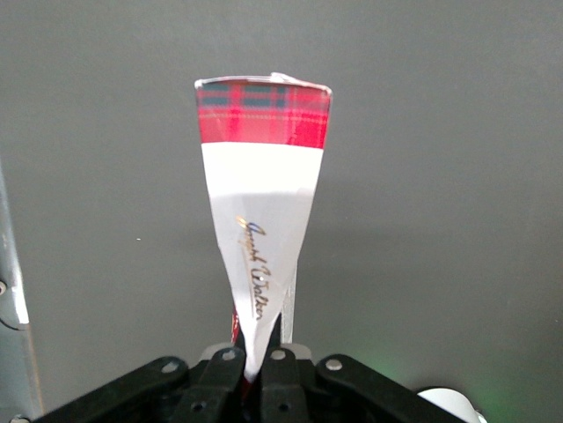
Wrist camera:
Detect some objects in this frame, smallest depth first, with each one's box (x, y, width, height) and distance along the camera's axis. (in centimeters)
gray metal panel: [0, 0, 563, 423], 53.0 cm
gray metal panel: [0, 166, 43, 256], 56.2 cm

